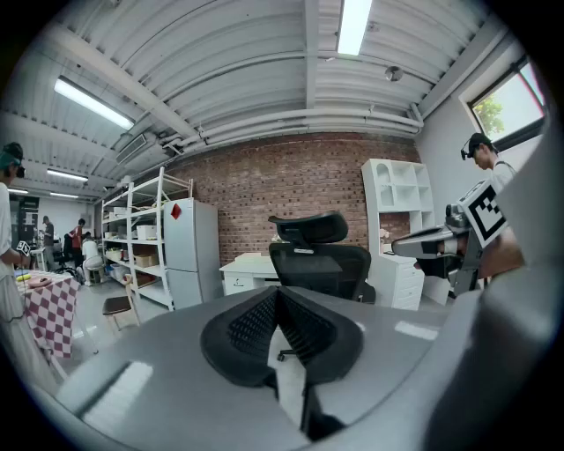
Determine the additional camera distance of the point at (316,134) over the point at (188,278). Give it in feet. 1.4 feet
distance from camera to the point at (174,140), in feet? 5.4 feet
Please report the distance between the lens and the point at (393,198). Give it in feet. 4.4 feet
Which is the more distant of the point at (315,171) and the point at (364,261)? the point at (315,171)
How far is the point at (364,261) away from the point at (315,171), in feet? 5.3 feet
